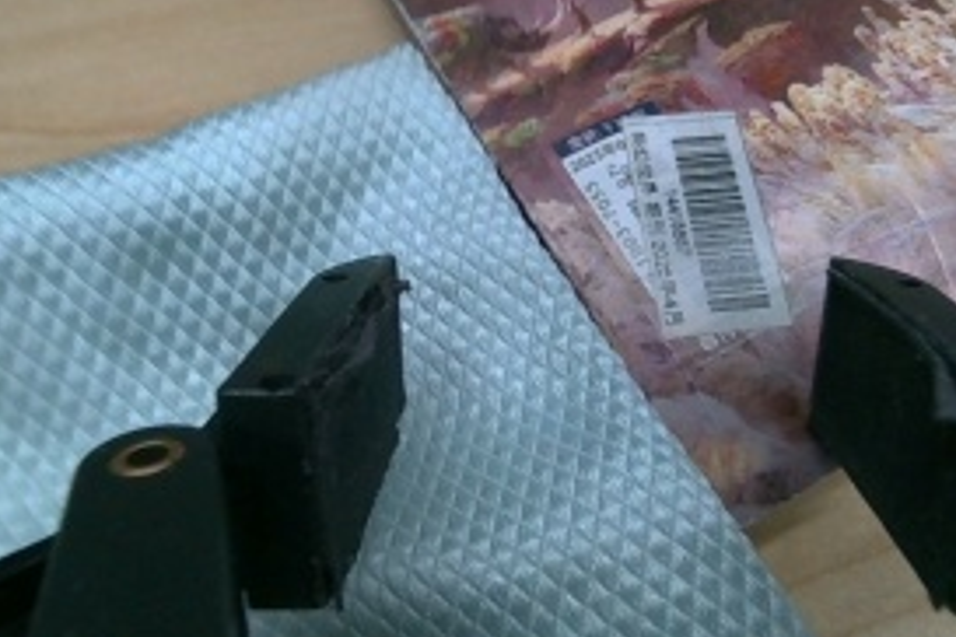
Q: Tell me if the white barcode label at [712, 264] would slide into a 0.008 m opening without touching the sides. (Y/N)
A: N
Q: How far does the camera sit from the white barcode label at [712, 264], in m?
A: It's about 0.123 m away.
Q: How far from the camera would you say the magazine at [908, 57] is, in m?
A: Depth: 0.142 m.
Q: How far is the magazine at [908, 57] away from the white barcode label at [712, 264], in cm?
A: Somewhere around 6.0 cm.
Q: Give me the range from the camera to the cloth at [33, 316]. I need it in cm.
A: It's about 11.2 cm away.
